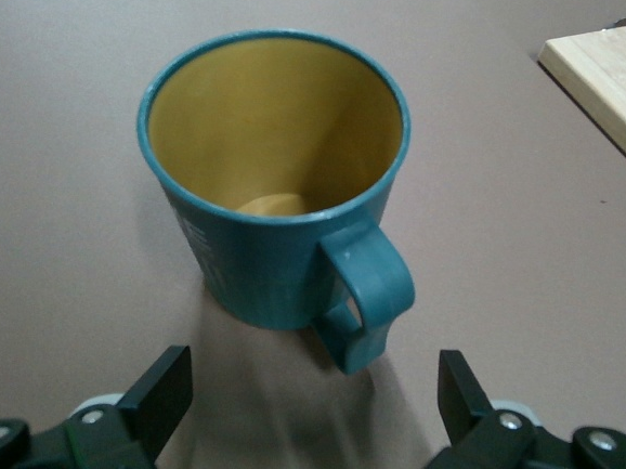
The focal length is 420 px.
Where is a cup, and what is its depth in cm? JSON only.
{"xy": [264, 221], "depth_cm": 10.6}
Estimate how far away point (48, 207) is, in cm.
21.1
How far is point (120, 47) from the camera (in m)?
0.29
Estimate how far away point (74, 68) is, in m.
0.27
